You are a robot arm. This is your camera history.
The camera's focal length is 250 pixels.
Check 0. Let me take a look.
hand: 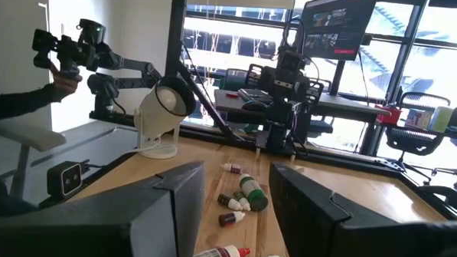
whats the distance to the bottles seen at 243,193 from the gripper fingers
I'd put it at 16in.

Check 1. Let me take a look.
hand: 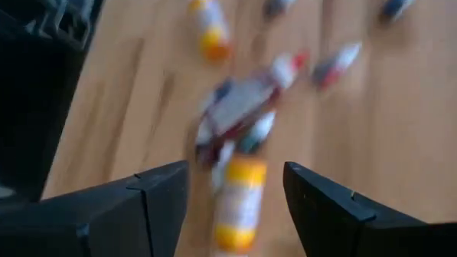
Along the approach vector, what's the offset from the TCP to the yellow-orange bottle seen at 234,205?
The yellow-orange bottle seen at 234,205 is 3in ahead.

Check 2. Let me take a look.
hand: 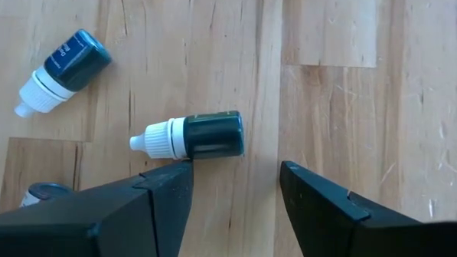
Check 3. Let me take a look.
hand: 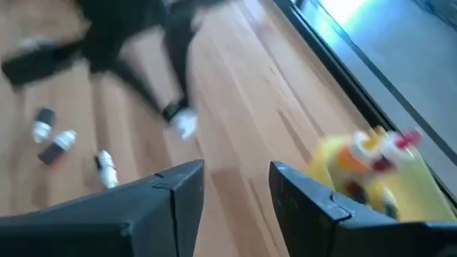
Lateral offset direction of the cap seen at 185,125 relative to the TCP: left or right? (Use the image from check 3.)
It's left for the cap seen at 185,125.

